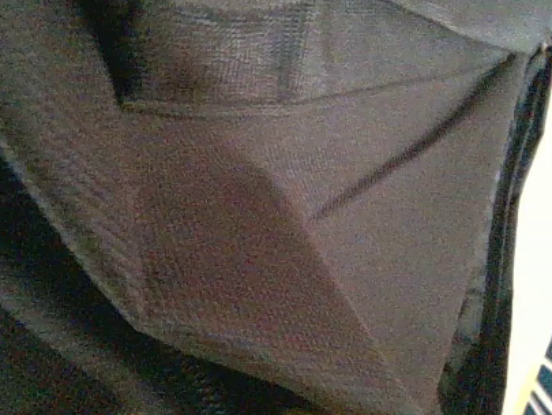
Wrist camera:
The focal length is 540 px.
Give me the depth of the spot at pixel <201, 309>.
It's about 79 mm away.
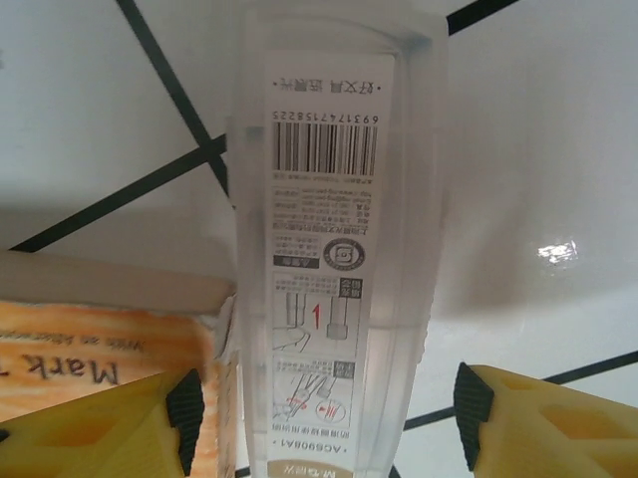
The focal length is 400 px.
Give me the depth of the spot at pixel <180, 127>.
It's about 97 mm away.
